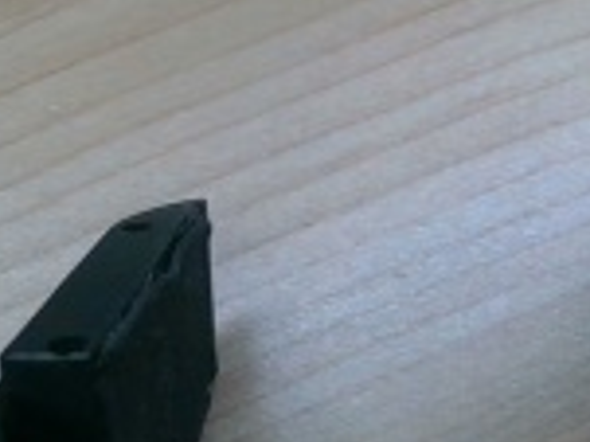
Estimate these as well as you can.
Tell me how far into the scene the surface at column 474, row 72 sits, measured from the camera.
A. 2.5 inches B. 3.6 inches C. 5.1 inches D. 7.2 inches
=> C
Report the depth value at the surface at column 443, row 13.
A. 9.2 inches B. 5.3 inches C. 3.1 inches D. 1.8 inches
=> B
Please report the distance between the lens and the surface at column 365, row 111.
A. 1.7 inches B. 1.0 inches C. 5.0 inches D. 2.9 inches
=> C
